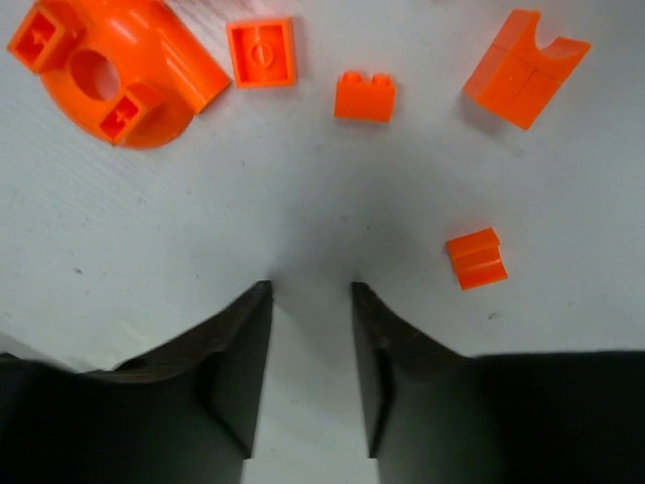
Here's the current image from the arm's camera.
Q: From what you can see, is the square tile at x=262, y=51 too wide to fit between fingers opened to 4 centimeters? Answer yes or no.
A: no
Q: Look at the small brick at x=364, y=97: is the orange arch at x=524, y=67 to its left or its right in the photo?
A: right
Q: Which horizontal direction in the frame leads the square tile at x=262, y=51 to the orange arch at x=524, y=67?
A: right
